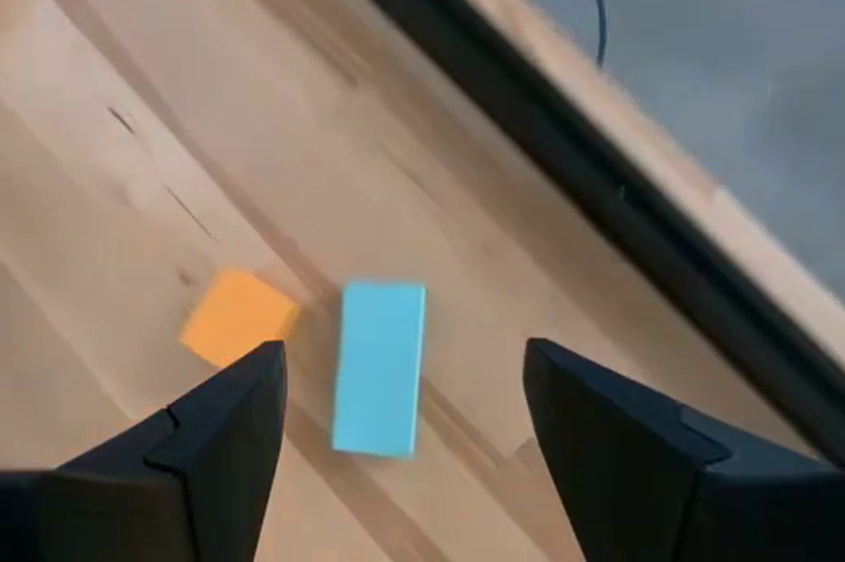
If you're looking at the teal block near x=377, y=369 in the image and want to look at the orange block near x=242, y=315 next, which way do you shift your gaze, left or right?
Left.

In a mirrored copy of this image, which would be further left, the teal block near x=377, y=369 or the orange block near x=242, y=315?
The teal block.

